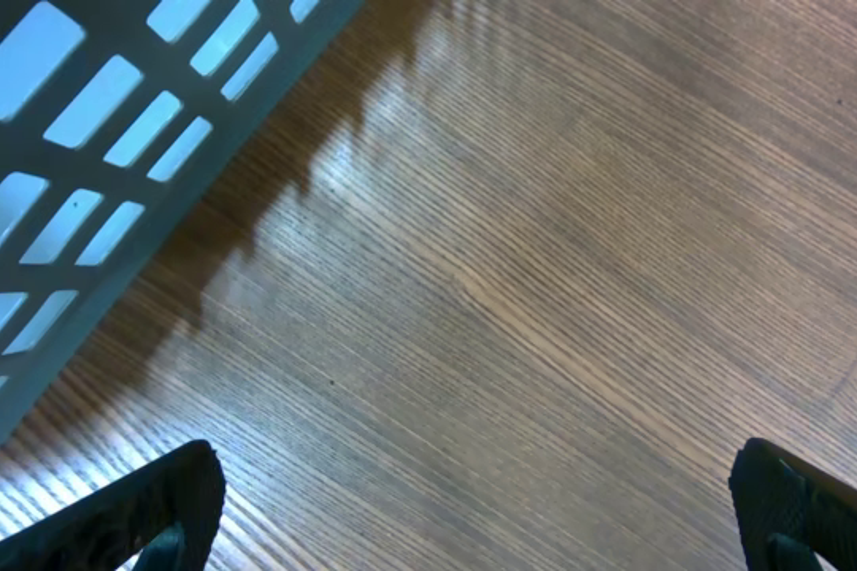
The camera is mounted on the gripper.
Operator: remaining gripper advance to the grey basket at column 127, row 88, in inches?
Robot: ~3.0 inches
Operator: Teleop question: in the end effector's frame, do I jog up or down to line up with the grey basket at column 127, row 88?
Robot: up
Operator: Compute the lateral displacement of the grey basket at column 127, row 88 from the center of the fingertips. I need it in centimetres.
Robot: left 9.4 centimetres
